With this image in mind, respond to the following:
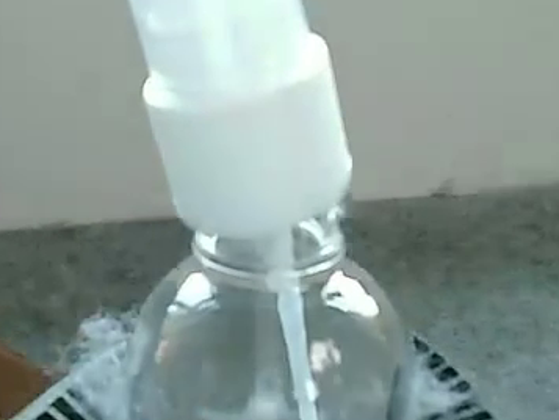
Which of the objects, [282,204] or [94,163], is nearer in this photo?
[282,204]

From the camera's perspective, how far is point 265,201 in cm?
8.9

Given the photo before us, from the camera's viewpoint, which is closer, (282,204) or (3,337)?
(282,204)

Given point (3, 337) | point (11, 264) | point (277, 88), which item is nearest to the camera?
point (277, 88)

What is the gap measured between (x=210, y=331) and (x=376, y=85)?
0.361 meters

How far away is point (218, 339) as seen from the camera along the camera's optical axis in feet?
0.327

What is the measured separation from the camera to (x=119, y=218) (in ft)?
1.499

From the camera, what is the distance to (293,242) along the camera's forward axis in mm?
93

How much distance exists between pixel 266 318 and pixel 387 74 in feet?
1.189

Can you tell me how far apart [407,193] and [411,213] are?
0.023 metres

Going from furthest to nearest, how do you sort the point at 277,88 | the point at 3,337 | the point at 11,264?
the point at 11,264
the point at 3,337
the point at 277,88

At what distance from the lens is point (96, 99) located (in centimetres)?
41.1

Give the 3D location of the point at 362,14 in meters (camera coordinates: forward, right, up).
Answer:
(0.418, 0.047, 0.111)

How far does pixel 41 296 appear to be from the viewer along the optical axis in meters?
0.389

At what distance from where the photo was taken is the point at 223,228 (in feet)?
0.299

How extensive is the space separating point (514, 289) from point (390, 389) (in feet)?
1.047

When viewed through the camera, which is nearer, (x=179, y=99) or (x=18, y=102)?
(x=179, y=99)

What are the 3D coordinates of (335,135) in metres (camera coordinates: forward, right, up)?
(0.092, 0.007, 0.009)

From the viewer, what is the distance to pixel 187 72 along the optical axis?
0.084 m

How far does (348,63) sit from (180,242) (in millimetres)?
148

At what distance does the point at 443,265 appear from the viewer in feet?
1.383

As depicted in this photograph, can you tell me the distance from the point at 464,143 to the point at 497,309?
12.9 centimetres

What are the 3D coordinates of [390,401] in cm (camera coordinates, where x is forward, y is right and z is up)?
(10.6, 1.6, -2.8)
